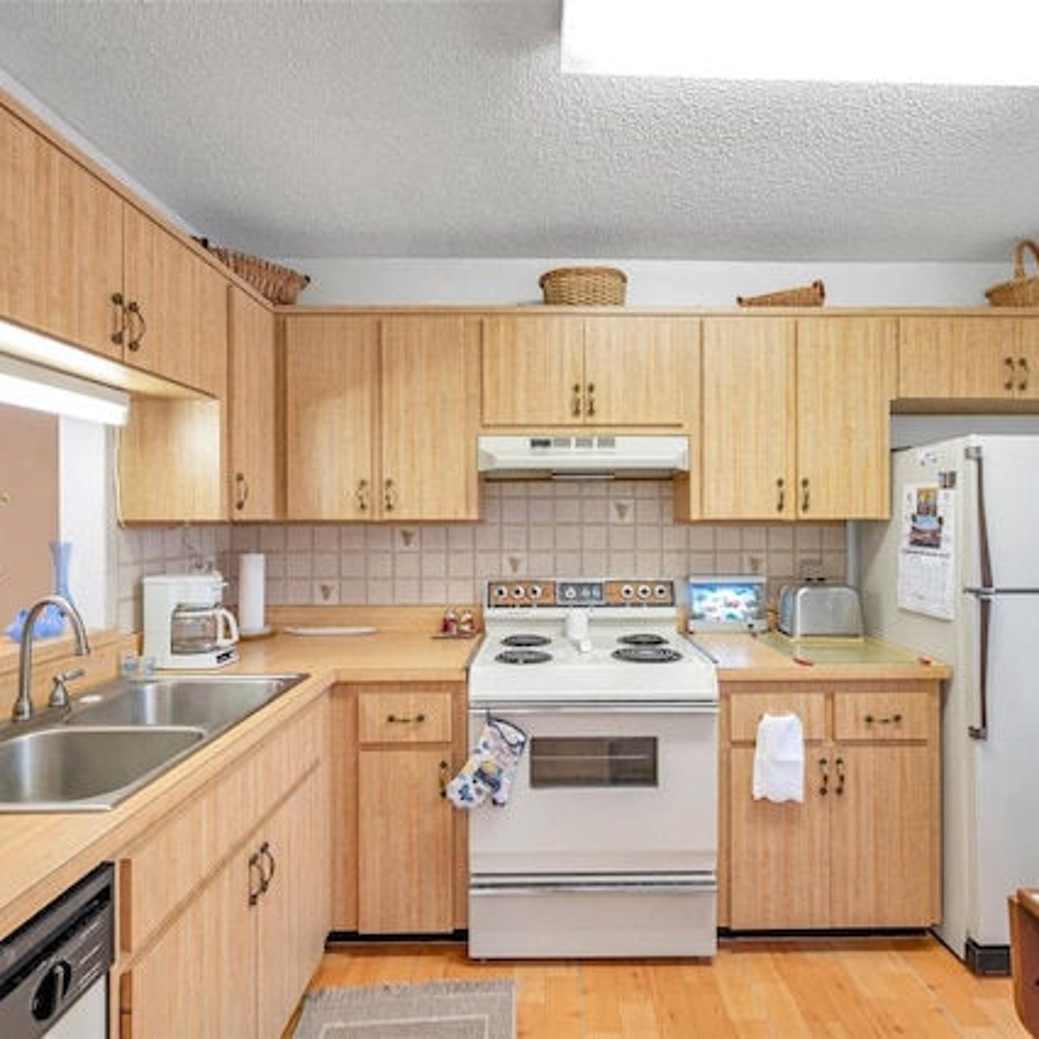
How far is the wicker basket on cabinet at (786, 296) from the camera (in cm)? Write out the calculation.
Endpoints: (735, 298), (826, 293)
True span ≈ 34.6 cm
Span in pixels = √((826 − 735)² + (298 − 293)²) = 91 px
Focal length ≈ 740 px
Depth = focal length × true span / span in pixels = 740 × 34.6 / 91 = 281.4 cm
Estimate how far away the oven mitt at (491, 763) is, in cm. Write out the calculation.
Endpoints: (516, 725), (467, 810)
True span ≈ 30.6 cm
Span in pixels = √((516 − 467)² + (810 − 725)²) = 98 px
Depth = focal length × true span / span in pixels = 740 × 30.6 / 98 = 231.1 cm
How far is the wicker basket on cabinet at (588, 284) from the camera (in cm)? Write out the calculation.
Endpoints: (539, 286), (627, 286)
True span ≈ 33.0 cm
Span in pixels = 627 − 539 = 88 px
Depth = focal length × true span / span in pixels = 740 × 33.0 / 88 = 277.5 cm
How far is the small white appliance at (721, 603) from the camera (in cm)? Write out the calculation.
Endpoints: (685, 603), (767, 603)
True span ≈ 33.8 cm
Span in pixels = 767 − 685 = 82 px
Depth = focal length × true span / span in pixels = 740 × 33.8 / 82 = 305.0 cm
